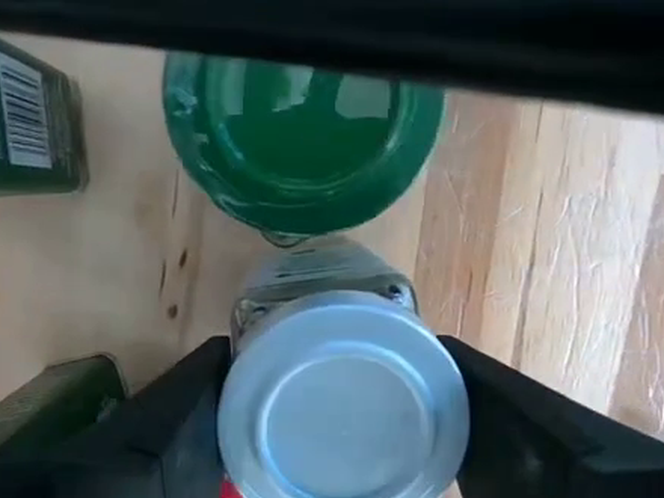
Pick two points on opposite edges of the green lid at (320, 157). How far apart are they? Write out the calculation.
Physical size ≈ 4.0 cm
Edge pixels: (169, 138), (420, 171)
Size in the image = √((420 − 169)² + (171 − 138)²) = 253 px
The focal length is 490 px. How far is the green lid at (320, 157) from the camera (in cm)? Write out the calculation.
Depth = focal length × physical size ÷ size in the image = 490 × 4.0 ÷ 253 = 7.7 cm
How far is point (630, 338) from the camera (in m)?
0.193
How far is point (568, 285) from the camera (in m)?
0.189
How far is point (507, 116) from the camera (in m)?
0.178
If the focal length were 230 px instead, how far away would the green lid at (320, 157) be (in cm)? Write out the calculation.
Depth = focal length × physical size ÷ size in the image = 230 × 4.0 ÷ 253 = 3.6 cm
